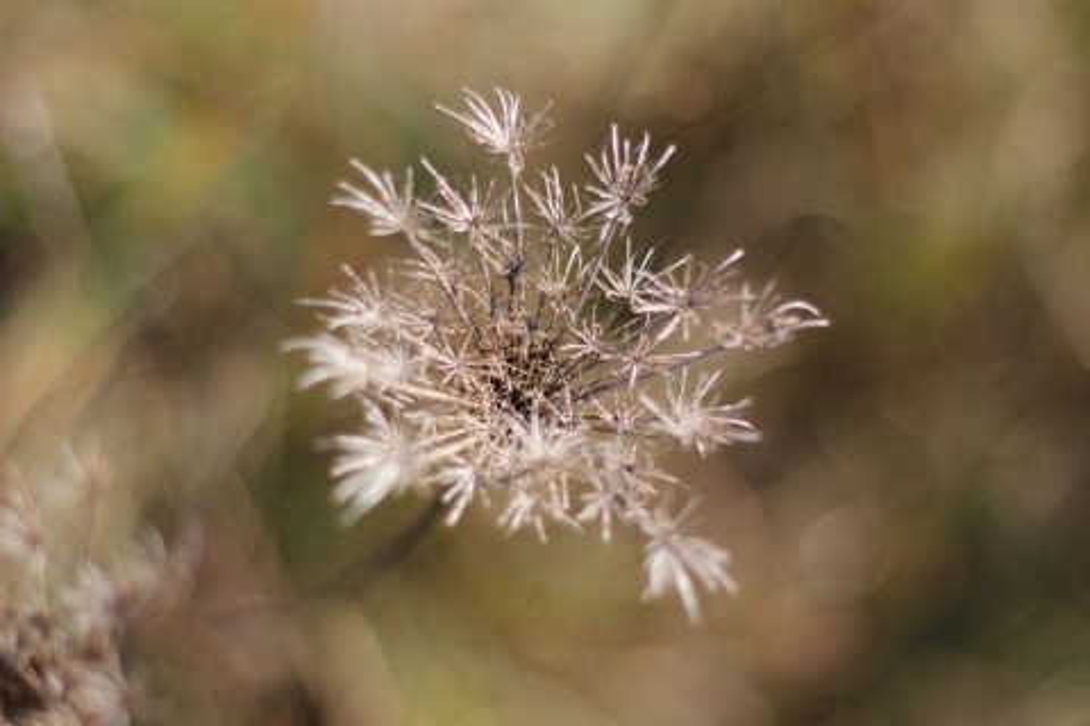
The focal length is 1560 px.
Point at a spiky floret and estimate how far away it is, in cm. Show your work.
Location: (537, 350)
Edge pixels: (341, 200), (727, 559)
Span in pixels = sqrt((727 - 341)^2 + (559 - 200)^2) = 527 px
Actual span ≈ 6.0 cm
Distance from the camera = focal length * actual span / span in pixels = 1560 * 6.0 / 527 = 17.8 cm
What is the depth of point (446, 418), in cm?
17.0
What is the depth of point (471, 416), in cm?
17.3
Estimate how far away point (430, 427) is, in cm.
17.3
